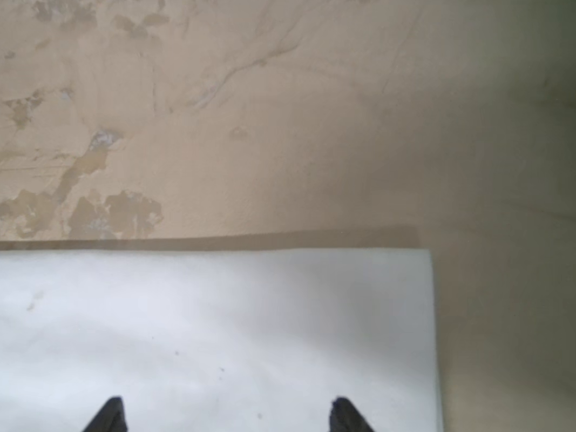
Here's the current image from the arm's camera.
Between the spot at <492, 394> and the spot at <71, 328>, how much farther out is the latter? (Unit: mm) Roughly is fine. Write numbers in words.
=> twenty-nine millimetres
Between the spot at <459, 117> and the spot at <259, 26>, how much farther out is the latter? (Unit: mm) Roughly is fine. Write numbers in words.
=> twenty-nine millimetres
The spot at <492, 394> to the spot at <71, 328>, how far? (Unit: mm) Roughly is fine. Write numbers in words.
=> one hundred ninety-two millimetres
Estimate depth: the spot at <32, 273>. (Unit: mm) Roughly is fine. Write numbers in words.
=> one hundred eighty-nine millimetres
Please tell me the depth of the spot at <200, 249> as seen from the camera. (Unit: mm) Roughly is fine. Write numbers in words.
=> one hundred seventy-nine millimetres
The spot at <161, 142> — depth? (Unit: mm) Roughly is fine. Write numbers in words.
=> one hundred ninety-eight millimetres
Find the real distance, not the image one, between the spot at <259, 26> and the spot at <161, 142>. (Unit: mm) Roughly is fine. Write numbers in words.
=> eighty-two millimetres
